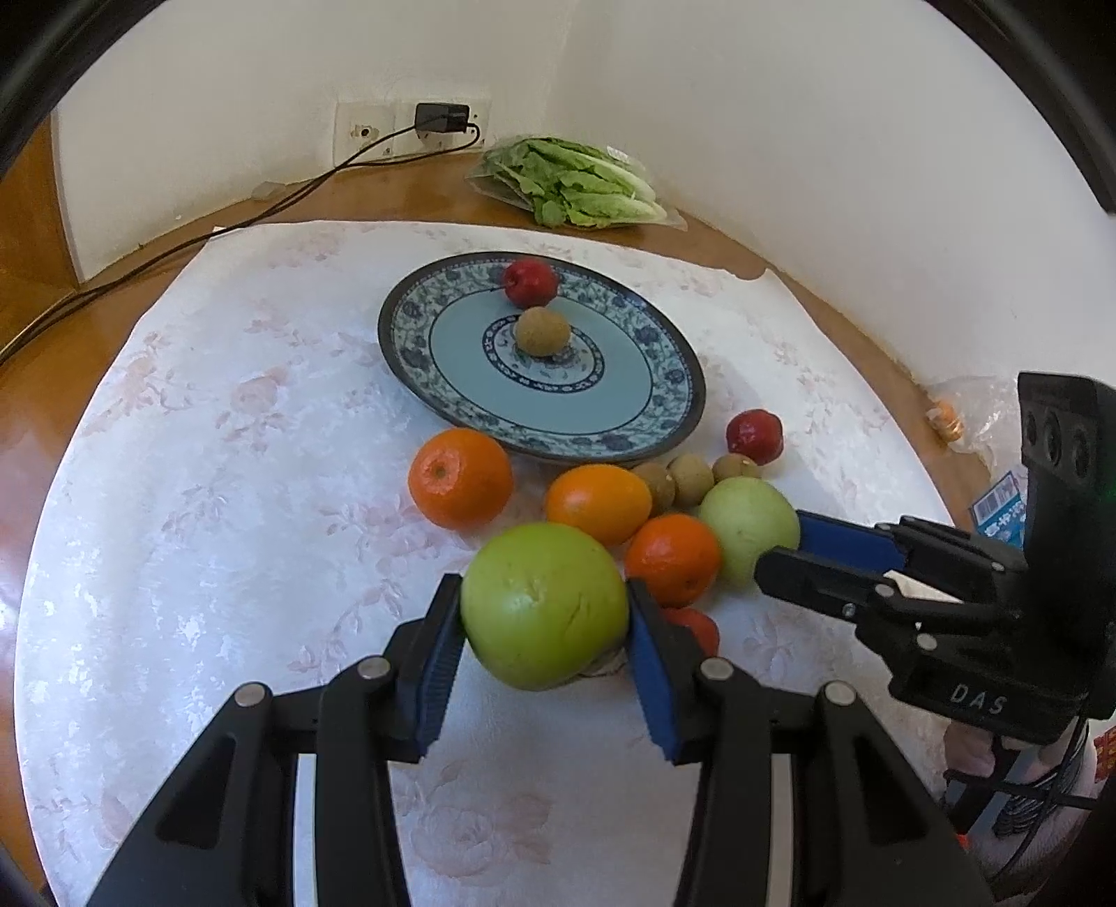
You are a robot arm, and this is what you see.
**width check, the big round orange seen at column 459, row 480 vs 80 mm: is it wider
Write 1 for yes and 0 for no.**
0

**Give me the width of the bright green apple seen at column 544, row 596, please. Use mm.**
40 mm.

